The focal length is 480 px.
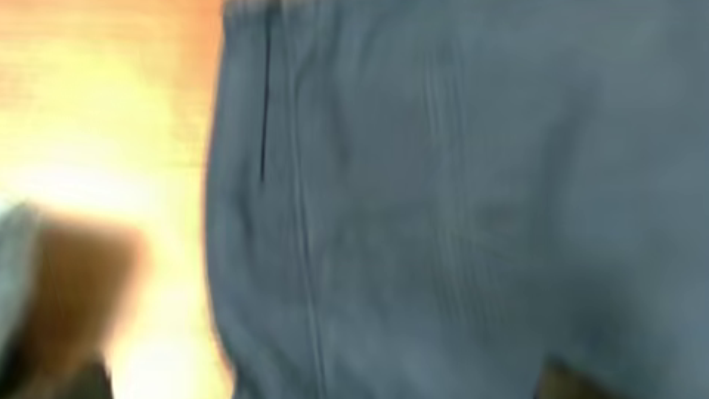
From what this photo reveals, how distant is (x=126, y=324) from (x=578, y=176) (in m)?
0.19

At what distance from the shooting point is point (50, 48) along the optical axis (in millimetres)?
195

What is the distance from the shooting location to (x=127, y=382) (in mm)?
166

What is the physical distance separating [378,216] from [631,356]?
0.369ft

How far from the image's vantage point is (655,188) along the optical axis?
209 millimetres

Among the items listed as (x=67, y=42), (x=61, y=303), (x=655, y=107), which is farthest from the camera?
(x=655, y=107)

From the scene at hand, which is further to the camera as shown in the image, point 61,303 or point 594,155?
point 594,155

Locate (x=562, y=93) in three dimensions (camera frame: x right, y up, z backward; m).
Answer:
(0.090, 0.046, -0.216)

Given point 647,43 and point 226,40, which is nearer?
point 226,40

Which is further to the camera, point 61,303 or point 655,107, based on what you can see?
point 655,107

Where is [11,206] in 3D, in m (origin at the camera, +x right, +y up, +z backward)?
(-0.099, -0.002, -0.132)

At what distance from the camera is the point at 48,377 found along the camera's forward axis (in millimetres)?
164

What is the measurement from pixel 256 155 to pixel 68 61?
0.293 feet

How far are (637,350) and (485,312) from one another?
0.06 m

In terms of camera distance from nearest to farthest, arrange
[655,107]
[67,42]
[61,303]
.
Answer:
[61,303], [67,42], [655,107]

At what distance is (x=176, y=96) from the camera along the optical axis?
19.6 centimetres

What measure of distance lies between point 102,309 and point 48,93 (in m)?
0.09

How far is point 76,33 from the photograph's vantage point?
198 millimetres

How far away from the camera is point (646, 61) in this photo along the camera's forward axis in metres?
0.23

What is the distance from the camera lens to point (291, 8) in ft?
0.69

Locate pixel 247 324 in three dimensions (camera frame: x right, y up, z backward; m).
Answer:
(-0.040, -0.047, -0.176)

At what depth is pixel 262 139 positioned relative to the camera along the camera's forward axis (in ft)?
0.64

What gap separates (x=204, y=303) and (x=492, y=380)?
112mm
